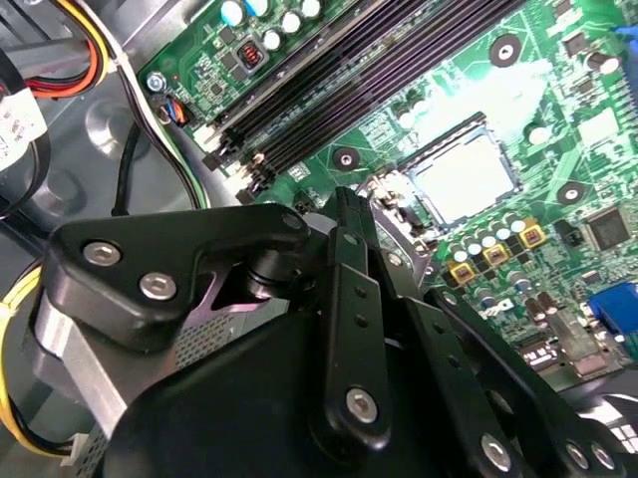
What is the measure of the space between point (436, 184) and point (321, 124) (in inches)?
2.25

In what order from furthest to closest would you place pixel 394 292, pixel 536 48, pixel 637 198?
pixel 637 198 → pixel 536 48 → pixel 394 292

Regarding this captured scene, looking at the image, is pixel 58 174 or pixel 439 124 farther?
pixel 58 174

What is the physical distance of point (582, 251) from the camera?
199 millimetres

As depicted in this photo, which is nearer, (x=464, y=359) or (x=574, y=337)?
(x=464, y=359)

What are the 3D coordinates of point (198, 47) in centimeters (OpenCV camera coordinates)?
(-4.7, -7.5, 15.5)

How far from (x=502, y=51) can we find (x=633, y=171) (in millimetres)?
86

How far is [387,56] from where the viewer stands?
0.150 meters

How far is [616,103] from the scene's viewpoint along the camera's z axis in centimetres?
16.1

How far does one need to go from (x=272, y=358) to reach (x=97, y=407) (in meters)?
0.032

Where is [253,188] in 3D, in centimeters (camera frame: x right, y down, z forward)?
(-2.7, -2.0, 16.7)

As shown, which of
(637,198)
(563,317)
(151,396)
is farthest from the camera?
(563,317)

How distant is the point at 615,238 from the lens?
0.192m

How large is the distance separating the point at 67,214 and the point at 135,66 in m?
0.094

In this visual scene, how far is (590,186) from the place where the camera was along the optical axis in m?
0.181

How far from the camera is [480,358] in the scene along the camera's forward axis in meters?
0.106

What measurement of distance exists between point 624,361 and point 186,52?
252 mm

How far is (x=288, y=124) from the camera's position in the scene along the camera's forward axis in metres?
0.167

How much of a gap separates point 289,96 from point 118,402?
0.127 m

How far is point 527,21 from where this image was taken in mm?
147

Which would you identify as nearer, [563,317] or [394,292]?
[394,292]

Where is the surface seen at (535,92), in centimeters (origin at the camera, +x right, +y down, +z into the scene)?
(8.9, -5.9, 16.0)

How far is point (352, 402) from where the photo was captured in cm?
6.3
